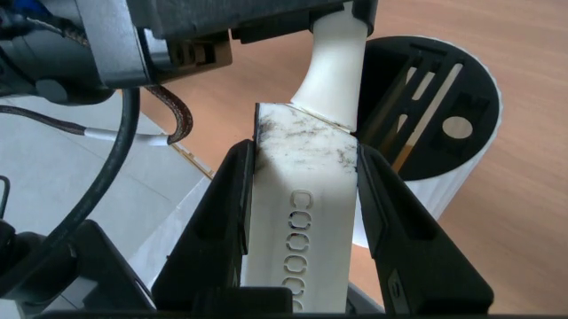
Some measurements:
> Is it pixel (205, 271) or the holder at (454, 115) that's closer to the camera?
Pixel (205, 271)
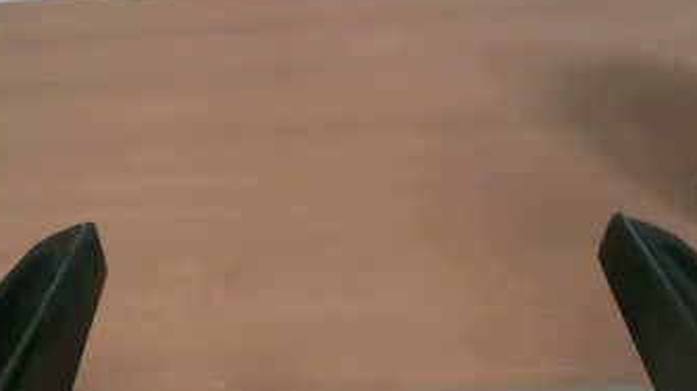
> Is it pixel (419, 5) or pixel (159, 111) that's closer to the camera?
Pixel (159, 111)
